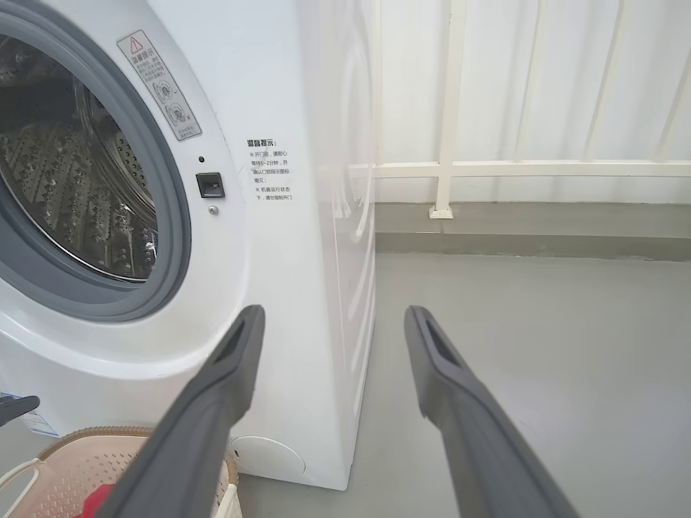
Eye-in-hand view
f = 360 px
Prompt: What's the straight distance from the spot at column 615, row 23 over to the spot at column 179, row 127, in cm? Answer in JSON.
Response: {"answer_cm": 117.4}

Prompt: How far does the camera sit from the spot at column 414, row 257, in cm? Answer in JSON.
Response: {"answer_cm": 114.0}

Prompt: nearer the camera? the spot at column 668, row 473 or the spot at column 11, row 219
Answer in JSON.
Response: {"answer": "spot at column 11, row 219"}

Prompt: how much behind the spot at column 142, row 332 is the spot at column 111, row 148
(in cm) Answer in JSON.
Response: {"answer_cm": 21.1}

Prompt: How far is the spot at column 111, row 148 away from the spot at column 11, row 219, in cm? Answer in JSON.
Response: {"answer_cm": 25.5}

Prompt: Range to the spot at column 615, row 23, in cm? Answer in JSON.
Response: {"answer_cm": 92.4}

